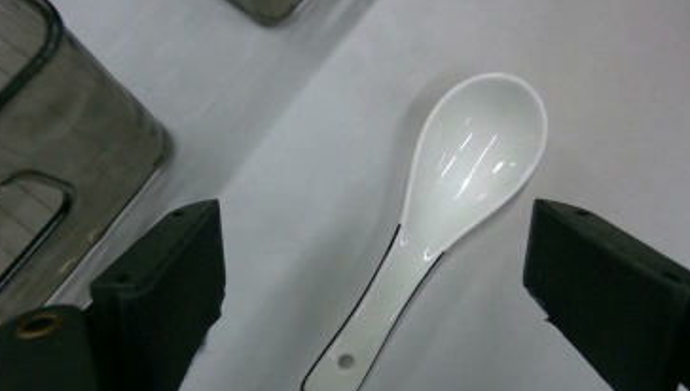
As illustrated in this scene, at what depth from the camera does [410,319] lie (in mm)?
152

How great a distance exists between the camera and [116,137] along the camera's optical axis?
0.414ft

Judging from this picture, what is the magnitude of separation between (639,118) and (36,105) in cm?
21.0

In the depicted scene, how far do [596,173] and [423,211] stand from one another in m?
0.075

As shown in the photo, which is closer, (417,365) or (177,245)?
(177,245)

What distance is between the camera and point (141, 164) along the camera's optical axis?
0.482ft

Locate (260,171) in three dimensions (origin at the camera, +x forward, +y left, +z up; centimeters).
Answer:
(16.2, 3.3, 0.9)

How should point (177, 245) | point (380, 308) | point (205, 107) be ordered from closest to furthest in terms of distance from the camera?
point (177, 245) → point (380, 308) → point (205, 107)

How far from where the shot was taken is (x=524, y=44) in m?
0.178

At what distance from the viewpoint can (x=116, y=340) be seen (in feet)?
0.205

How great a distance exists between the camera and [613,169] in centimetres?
16.7

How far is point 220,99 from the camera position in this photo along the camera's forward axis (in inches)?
6.61

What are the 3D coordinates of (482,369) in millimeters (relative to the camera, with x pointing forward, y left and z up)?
(149, -50, -63)

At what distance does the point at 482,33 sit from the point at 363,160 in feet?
0.257

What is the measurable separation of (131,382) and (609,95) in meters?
0.196

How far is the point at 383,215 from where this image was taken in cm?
16.0

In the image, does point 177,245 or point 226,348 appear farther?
point 226,348

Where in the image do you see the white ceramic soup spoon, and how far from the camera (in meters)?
(438,223), 0.156 meters
